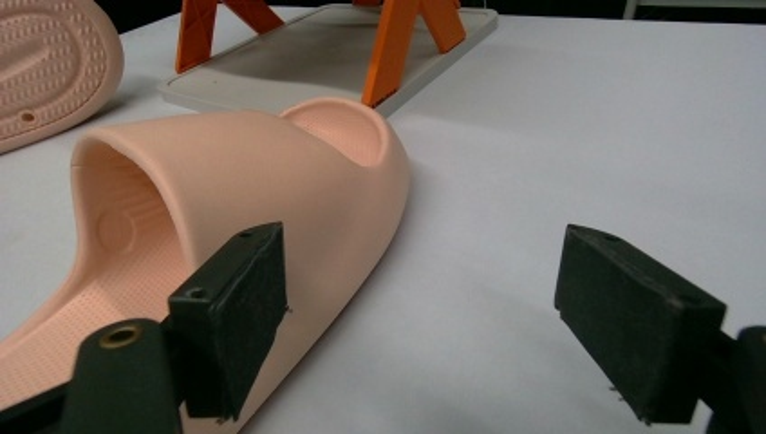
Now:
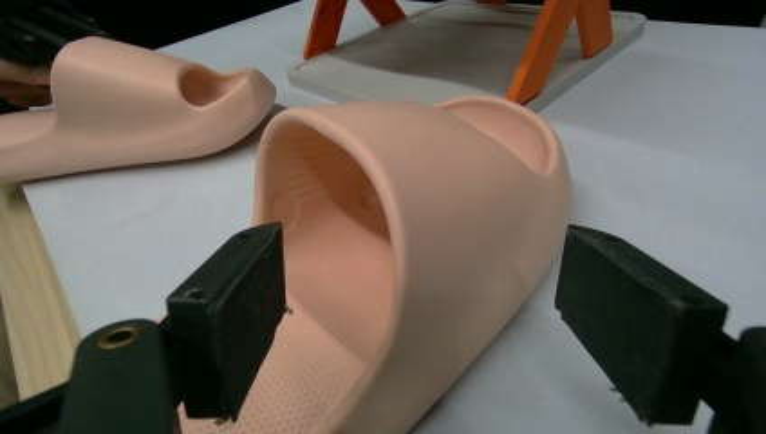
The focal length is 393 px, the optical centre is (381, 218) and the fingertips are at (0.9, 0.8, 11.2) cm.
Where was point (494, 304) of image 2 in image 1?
[325, 293]
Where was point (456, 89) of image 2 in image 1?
[324, 92]
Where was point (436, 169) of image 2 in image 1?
[241, 174]
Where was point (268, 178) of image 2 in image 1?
[88, 200]
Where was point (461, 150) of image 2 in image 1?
[275, 153]
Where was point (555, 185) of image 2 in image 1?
[385, 176]
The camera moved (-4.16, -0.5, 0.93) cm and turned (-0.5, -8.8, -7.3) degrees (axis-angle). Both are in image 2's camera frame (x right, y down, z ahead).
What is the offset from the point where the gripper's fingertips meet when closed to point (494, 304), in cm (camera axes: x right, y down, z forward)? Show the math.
Same point in image 1: (325, 293)
Lens distortion: small
With the camera's turn undone = (325, 293) rotated by (0.5, 8.8, 7.3) degrees = (377, 285)
Parallax in x = 377 - 494 = -117 px
Pixels from centre = 377 - 381 = -4 px
Depth = (focal length * move right - pixels from centre * move ahead) / parallax = (393 * (-4.16) - (-4) * 0.93) / (-117) = (-1634.88 - (-3.72)) / (-117) = -1631.16 / (-117) = 13.9 cm
Right of the camera = (x - centre x) * depth / focal length = (494 - 381) * 13.9 / 393 = 4.0 cm
Down from the camera = (y - centre y) * depth / focal length = (304 - 218) * 13.9 / 393 = 3.0 cm
Offset = (right, down, depth) - fingertips = (4.0, 3.0, 13.9) - (0.9, 0.8, 11.2) = (3.1, 2.2, 2.7) cm
Between the fingers? no
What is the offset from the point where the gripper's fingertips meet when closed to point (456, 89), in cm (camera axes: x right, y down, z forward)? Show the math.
Same point in image 1: (324, 92)
Lens distortion: small
With the camera's turn undone = (324, 92) rotated by (0.5, 8.8, 7.3) degrees = (401, 87)
Parallax in x = 401 - 456 = -55 px
Pixels from centre = 401 - 381 = 20 px
Depth = (focal length * move right - pixels from centre * move ahead) / parallax = (393 * (-4.16) - 20 * 0.93) / (-55) = (-1634.88 - 18.6) / (-55) = -1653.48 / (-55) = 30.1 cm
Right of the camera = (x - centre x) * depth / focal length = (456 - 381) * 30.1 / 393 = 5.7 cm
Down from the camera = (y - centre y) * depth / focal length = (89 - 218) * 30.1 / 393 = -9.9 cm
Offset = (right, down, depth) - fingertips = (5.7, -9.9, 30.1) - (0.9, 0.8, 11.2) = (4.8, -10.7, 18.9) cm
Between the fingers? no
